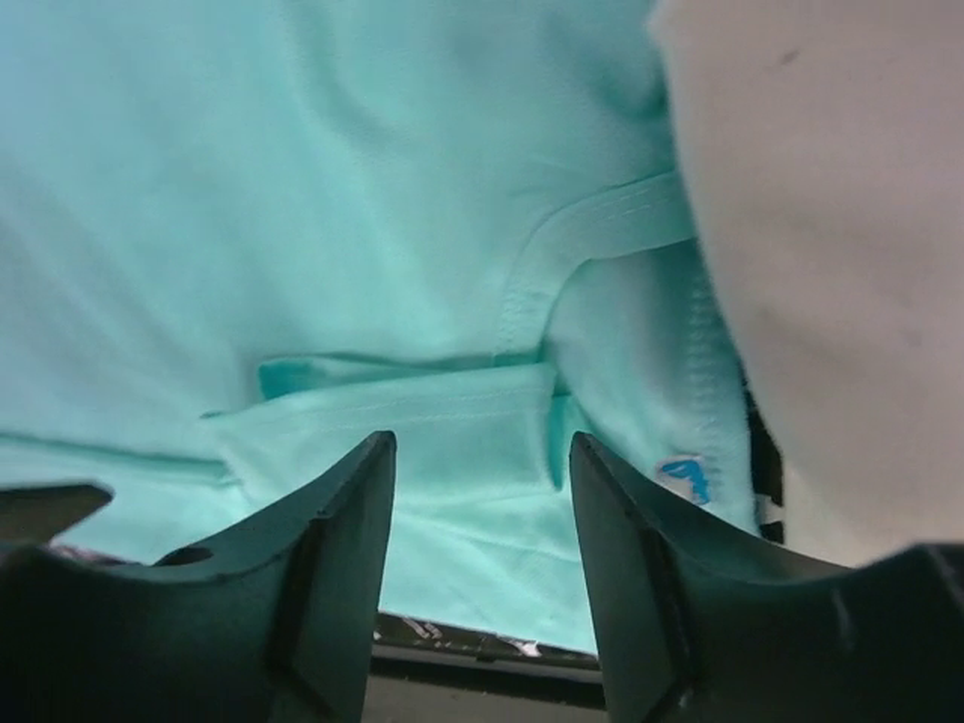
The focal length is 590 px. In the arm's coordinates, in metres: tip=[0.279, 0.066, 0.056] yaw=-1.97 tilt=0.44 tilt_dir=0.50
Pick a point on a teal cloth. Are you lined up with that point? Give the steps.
Teal cloth: pixel (303, 226)
Where the gripper would land: (532, 352)
Gap right in the image ≈ -0.077 m
Gap up in the image ≈ 0.031 m
Image right, in the arm's axes = (cos(yaw), sin(yaw)) = (cos(-1.97), sin(-1.97)) = (-0.389, -0.921)
Image up, in the arm's axes = (-sin(yaw), cos(yaw)) = (0.921, -0.389)
Move = gap right × image right + gap up × image up = -0.077 × (-0.389, -0.921) + 0.031 × (0.921, -0.389) = (0.059, 0.059) m
Goal = tip + move = (0.279, 0.066) + (0.059, 0.059) = (0.338, 0.125) m
Distance to move = √(0.059² + 0.059²) = 0.083 m
Lined up (within 0.02 m)? 0.083 ≥ 0.02, so no
